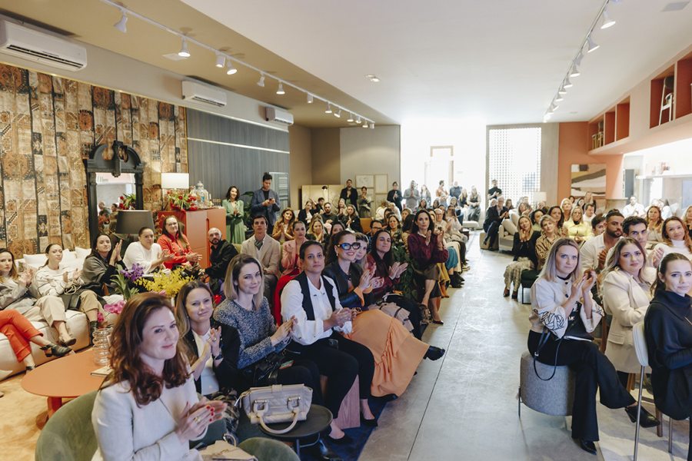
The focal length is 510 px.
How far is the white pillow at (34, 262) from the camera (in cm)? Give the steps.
Endpoints: (22, 258), (46, 257)
True size: about 27.9 cm
Size in pixels = sqrt((46 - 22)^2 + (258 - 257)^2) = 24 px
Distance from the camera = focal length * true size / size in pixels = 510 * 27.9 / 24 = 592.9 cm
